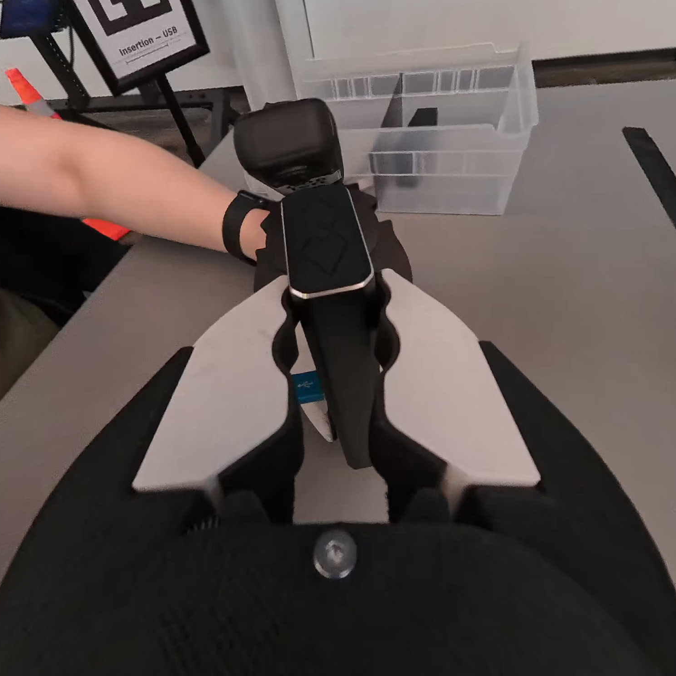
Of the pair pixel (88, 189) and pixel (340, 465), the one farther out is pixel (88, 189).
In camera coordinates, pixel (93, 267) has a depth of 612 mm.
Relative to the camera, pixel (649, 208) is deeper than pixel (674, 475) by 120 mm.
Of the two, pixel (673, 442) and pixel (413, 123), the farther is pixel (413, 123).
